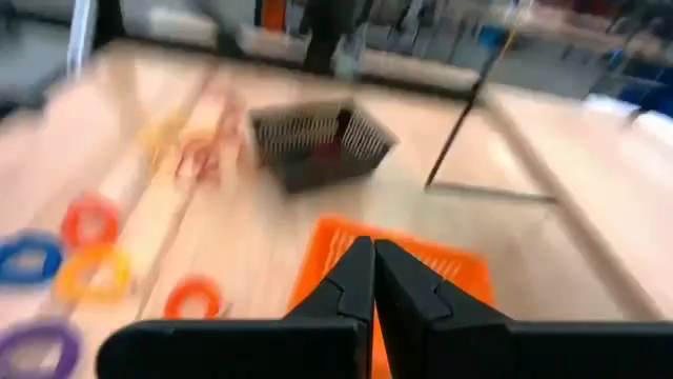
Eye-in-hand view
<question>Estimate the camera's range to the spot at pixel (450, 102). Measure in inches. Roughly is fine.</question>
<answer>Maybe 27 in.</answer>
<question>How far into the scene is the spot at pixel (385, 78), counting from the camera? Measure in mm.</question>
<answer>Its depth is about 676 mm.</answer>
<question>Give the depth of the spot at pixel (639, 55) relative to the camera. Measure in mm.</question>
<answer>About 2048 mm.</answer>
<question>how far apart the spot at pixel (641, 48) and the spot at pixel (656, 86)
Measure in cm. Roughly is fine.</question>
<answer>Roughly 38 cm.</answer>
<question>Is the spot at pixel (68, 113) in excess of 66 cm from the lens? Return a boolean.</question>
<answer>false</answer>
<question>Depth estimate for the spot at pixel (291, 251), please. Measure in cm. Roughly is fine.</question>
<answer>Close to 34 cm.</answer>
